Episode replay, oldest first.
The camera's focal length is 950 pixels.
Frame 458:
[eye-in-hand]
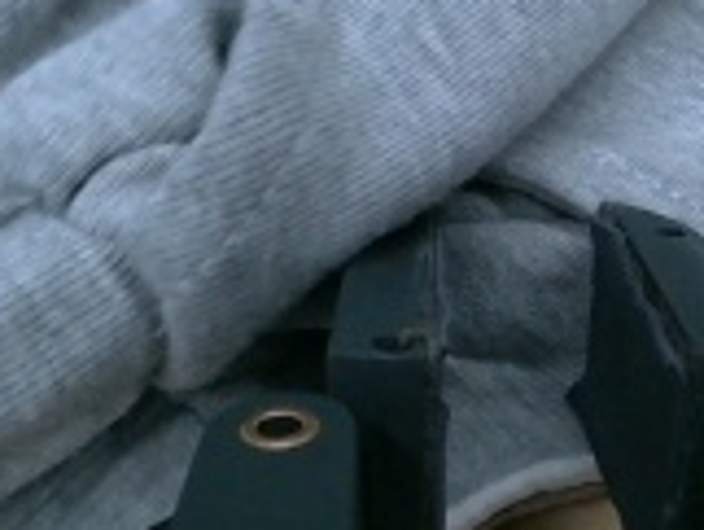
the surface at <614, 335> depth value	8cm
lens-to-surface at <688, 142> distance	11cm
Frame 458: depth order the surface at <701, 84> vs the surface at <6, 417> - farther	The surface at <701, 84>
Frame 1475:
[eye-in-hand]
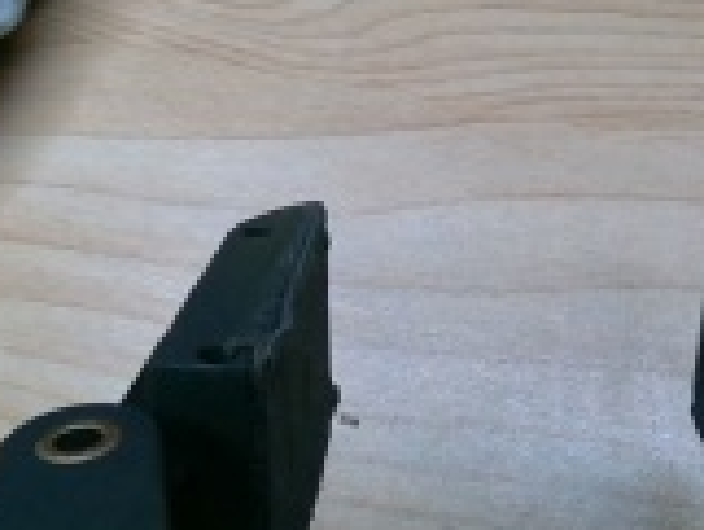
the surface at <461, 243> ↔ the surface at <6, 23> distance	9cm
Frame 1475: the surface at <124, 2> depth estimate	19cm
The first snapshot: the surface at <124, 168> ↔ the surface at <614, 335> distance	5cm
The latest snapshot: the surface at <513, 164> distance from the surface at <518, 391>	4cm
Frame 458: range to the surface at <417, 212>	10cm
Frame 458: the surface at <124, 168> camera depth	9cm
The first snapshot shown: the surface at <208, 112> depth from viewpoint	10cm
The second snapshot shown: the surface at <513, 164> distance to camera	15cm
